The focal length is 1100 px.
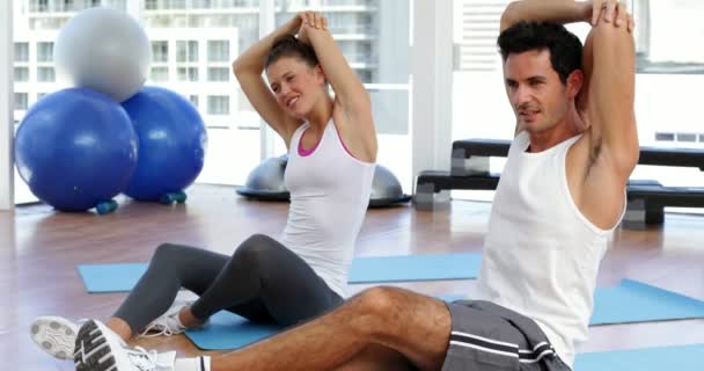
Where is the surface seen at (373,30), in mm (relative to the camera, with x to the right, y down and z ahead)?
(142, -1022, 7242)

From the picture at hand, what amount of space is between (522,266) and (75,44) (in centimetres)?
447

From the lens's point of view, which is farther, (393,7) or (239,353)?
(393,7)

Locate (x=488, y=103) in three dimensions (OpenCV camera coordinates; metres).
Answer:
(0.87, -0.52, 7.00)

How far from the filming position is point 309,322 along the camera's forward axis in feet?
7.36

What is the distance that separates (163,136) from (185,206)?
47 centimetres

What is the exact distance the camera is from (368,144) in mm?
3043

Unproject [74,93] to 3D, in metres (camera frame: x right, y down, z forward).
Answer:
(-1.55, -0.51, 6.12)

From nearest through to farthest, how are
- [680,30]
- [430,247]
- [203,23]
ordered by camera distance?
[430,247] < [680,30] < [203,23]

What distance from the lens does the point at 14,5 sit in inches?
284

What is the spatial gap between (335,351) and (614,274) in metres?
2.67

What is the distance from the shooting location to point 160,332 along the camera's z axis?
3.34 meters

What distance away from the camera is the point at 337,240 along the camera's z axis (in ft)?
10.1

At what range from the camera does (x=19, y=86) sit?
7.29 metres

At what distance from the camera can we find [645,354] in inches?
128

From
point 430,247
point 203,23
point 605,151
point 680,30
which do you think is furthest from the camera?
point 203,23

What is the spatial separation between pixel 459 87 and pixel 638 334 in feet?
12.2

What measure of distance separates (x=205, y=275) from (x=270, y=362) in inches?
40.6

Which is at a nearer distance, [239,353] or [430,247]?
[239,353]

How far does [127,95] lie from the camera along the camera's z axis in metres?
6.53

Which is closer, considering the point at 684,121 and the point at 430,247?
the point at 430,247

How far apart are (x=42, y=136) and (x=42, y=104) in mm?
232

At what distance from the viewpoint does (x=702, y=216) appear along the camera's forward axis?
21.2 ft
